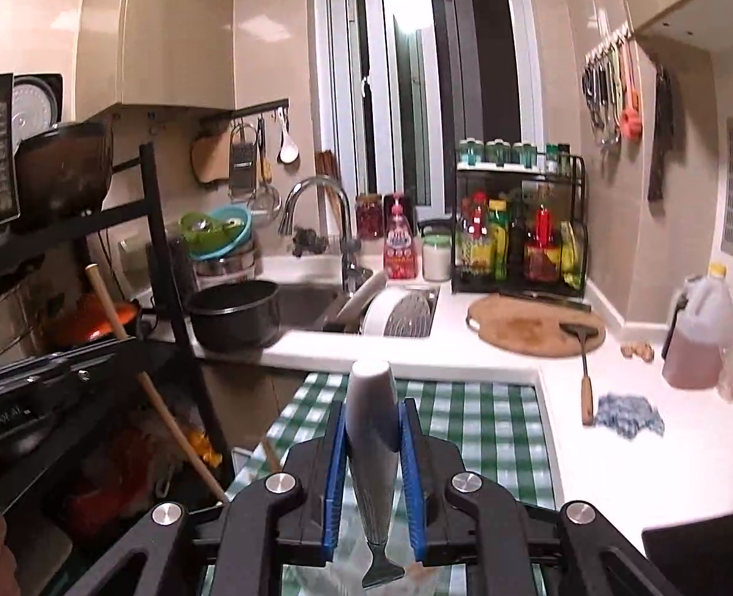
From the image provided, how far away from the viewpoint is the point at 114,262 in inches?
38.78

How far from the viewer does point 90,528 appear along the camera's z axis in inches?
20.99

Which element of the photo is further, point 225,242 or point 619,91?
point 225,242

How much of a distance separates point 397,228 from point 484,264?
30.2 centimetres

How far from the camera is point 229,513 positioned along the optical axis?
0.07m

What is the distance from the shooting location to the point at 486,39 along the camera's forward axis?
1.01 metres

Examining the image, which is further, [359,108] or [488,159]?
[359,108]

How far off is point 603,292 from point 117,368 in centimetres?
102.5

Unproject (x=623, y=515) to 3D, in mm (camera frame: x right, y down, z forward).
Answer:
(323, 266, 326)

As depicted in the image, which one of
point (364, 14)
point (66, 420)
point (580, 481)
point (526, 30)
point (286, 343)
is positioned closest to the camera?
point (580, 481)

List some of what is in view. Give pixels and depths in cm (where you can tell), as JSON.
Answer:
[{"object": "round wooden board", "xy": [531, 325], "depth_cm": 81.2}, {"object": "blue cloth", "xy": [629, 414], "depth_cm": 46.6}, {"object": "white-capped grey handle", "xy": [370, 404], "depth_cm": 10.1}, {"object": "clear glass", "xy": [367, 587]}, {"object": "white counter", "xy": [616, 447], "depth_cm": 44.0}, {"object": "black shelf rack", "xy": [161, 245], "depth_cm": 75.8}]

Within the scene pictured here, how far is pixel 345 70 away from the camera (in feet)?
3.99

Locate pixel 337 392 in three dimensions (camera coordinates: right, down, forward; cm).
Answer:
(-5.8, 19.1, 74.1)

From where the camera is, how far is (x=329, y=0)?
110.8cm

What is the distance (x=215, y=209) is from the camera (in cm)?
139.2

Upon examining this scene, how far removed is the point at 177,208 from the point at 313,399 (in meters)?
0.99

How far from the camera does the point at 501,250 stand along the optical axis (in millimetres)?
1050

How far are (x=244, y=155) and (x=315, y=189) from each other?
0.32 metres
